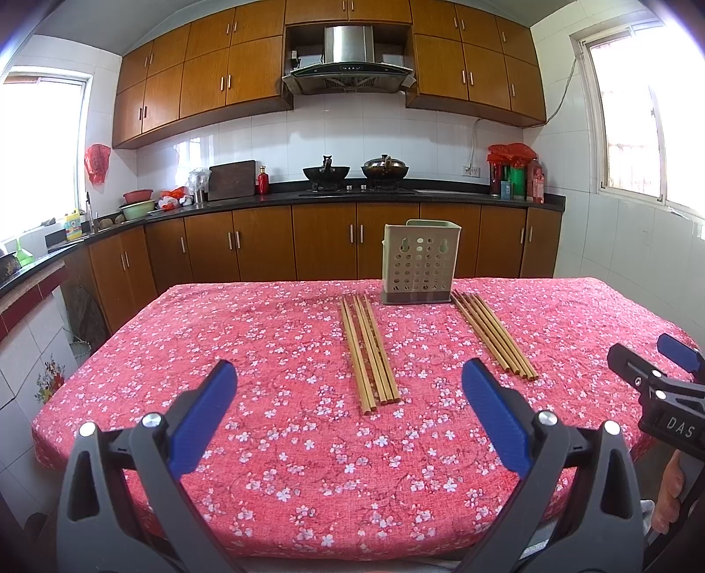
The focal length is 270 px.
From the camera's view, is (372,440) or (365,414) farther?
(365,414)

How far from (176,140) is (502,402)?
2.780 m

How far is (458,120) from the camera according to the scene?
1841 millimetres

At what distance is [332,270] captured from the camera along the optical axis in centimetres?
170.0

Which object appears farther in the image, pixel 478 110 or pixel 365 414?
pixel 478 110

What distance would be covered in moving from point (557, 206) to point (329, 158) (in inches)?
67.13

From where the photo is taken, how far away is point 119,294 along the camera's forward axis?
1.271 m

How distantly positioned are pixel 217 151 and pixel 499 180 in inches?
93.89

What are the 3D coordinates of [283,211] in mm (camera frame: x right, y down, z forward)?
(-404, -459, 1551)

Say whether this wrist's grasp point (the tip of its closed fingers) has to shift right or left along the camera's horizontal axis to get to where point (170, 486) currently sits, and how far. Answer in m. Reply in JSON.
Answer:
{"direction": "left", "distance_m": 0.042}

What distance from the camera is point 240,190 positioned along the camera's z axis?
1.957 m

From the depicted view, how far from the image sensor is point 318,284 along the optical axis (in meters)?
0.583

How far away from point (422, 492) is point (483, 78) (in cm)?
228.9

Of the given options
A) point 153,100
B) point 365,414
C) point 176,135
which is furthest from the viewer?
point 176,135

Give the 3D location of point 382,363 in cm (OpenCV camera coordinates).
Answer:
(4.0, 9.6, 33.2)

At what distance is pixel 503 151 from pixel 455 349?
7.133 feet

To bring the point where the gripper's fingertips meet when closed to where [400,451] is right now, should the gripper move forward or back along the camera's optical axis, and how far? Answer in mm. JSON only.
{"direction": "forward", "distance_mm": 78}

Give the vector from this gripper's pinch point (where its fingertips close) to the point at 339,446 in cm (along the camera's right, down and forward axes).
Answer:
(-1.0, 10.9, 8.5)

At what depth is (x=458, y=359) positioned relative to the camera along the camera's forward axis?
1.084 ft

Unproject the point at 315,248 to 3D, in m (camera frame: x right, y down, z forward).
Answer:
(-0.215, -0.239, 1.644)

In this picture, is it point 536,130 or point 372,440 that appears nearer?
point 372,440

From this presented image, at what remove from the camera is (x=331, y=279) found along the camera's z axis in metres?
1.722

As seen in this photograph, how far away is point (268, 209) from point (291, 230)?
7.67 inches

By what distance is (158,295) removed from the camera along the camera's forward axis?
68.70 inches

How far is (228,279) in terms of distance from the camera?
1.707 metres

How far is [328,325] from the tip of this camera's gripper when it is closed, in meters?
0.297

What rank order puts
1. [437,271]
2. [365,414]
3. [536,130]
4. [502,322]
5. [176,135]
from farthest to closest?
1. [176,135]
2. [536,130]
3. [437,271]
4. [502,322]
5. [365,414]
